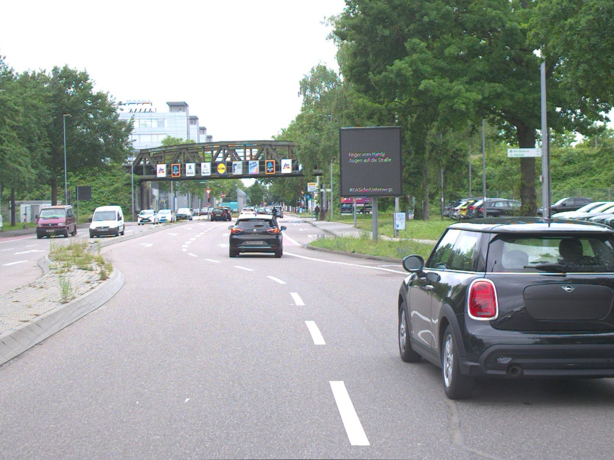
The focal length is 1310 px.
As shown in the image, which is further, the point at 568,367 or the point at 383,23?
the point at 383,23

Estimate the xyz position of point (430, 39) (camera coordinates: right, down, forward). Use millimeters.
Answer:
(4064, -6220, 43216)

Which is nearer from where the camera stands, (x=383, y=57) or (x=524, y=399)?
(x=524, y=399)

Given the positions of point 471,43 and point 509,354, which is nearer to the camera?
point 509,354

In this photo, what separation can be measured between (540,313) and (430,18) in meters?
35.3

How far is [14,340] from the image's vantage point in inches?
521

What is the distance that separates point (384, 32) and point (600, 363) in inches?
1449

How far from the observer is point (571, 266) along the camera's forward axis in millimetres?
9406

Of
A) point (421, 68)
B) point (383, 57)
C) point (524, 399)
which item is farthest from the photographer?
point (383, 57)

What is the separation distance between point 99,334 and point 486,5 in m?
31.1

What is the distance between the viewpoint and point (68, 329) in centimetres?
1570

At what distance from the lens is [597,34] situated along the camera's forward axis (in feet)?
86.1

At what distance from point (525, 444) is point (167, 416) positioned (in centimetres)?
255

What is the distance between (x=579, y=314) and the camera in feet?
30.7

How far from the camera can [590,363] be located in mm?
9248

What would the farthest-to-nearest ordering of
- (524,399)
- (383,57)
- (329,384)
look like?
(383,57) → (329,384) → (524,399)

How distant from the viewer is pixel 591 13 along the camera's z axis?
28.4 meters

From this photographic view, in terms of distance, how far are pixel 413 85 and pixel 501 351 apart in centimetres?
3532

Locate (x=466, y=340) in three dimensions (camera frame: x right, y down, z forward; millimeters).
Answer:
(1208, 833, 9957)

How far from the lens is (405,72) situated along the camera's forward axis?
42.9 metres

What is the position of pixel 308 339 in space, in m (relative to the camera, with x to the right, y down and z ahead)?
(0.02, 1.23, 14.97)

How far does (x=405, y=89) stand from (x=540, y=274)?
3553 cm

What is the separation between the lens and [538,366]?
922 cm
